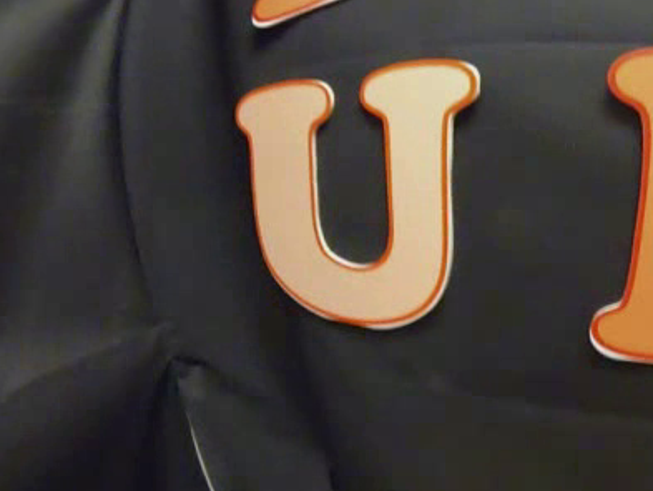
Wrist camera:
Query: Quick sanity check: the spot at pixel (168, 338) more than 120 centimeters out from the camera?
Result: No.
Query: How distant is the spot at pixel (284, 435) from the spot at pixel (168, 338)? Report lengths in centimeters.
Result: 25.1 centimeters.
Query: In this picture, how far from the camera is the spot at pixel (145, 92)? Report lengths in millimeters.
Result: 755 millimeters.
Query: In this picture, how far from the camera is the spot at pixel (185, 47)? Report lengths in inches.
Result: 28.7 inches.
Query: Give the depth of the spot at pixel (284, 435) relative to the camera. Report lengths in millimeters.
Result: 803 millimeters.
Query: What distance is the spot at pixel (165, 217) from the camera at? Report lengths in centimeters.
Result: 76.8 centimeters.
